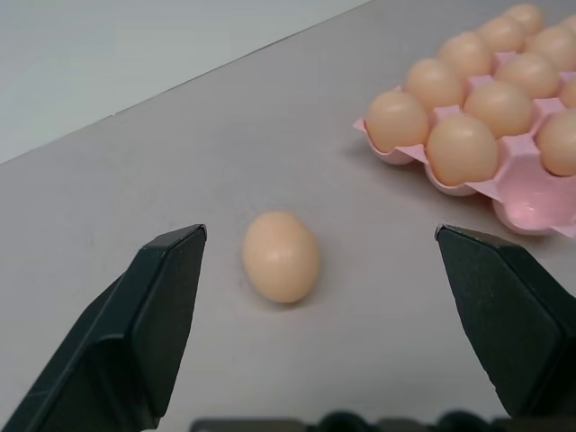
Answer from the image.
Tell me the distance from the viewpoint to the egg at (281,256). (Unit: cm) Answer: 16.2 centimeters
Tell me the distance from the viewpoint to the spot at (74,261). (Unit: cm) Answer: 20.1 centimeters
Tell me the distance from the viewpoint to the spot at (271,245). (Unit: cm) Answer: 16.4 centimeters
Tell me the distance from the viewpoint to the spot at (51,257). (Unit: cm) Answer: 20.3 centimeters
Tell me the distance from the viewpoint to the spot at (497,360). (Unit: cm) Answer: 7.5 centimeters
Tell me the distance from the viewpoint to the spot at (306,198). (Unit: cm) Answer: 22.5 centimeters
